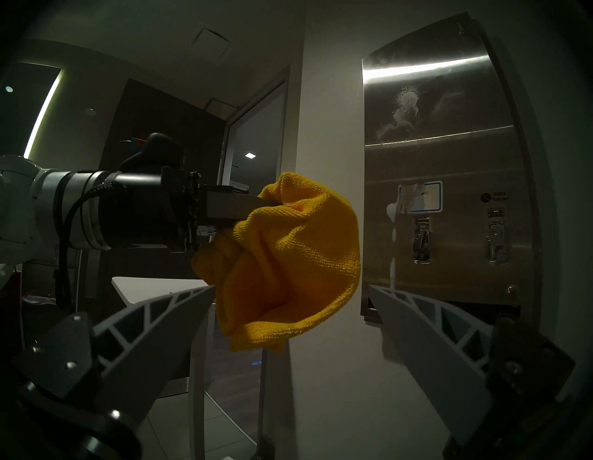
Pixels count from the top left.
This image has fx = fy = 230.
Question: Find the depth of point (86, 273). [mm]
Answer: 1269

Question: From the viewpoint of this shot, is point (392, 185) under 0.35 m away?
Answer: No.

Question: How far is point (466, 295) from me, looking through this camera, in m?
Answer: 0.33

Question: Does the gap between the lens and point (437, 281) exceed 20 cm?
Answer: Yes.

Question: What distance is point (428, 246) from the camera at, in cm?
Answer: 39

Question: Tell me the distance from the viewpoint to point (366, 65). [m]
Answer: 0.56

